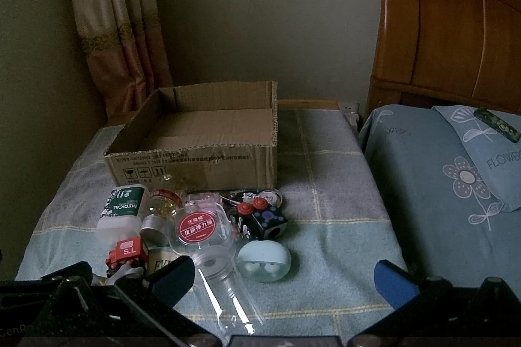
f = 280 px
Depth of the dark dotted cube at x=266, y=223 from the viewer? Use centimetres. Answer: 32.2 centimetres
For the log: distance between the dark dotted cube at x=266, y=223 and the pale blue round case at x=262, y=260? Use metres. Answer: 0.045 metres
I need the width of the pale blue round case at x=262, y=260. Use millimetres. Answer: 61 millimetres
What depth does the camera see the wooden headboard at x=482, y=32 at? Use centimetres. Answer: 63.6 centimetres
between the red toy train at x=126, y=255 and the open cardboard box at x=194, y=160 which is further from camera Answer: the open cardboard box
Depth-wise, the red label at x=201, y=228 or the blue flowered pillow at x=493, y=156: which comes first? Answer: the red label
